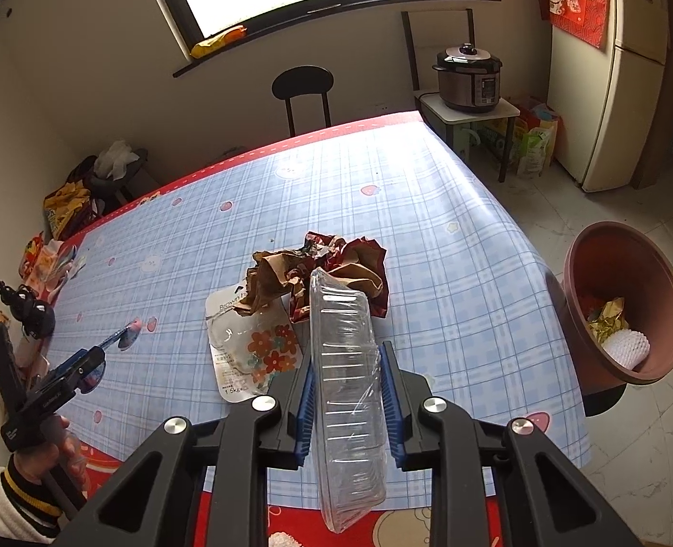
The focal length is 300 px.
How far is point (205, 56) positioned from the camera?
925 millimetres

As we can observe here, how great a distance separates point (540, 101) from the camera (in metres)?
1.18

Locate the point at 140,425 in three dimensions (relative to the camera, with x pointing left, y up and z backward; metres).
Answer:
(0.283, -0.217, -0.312)

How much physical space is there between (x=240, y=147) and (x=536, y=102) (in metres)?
1.67

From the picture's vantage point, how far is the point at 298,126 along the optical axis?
4.370 feet

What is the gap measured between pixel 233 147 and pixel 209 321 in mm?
1263

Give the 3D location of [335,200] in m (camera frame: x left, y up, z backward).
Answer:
(0.003, 0.110, -0.440)

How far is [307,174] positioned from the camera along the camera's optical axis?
0.50 meters

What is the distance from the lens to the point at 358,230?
15.53 inches

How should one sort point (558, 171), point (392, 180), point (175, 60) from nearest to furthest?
point (392, 180) → point (175, 60) → point (558, 171)

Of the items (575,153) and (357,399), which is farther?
(575,153)

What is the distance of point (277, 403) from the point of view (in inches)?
3.05

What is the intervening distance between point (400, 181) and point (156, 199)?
60.5 centimetres

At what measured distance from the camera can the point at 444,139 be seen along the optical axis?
3.793 feet

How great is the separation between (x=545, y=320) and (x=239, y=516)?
0.920 feet

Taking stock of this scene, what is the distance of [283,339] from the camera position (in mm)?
330

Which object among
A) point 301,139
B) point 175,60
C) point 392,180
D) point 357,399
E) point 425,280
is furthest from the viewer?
point 175,60

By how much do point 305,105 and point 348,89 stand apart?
0.726 ft

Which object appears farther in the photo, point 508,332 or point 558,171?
point 558,171

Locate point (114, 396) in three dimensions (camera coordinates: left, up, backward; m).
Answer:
(0.367, -0.200, -0.350)

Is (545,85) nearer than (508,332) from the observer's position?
No

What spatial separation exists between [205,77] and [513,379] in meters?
1.46

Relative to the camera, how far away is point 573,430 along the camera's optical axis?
168 millimetres
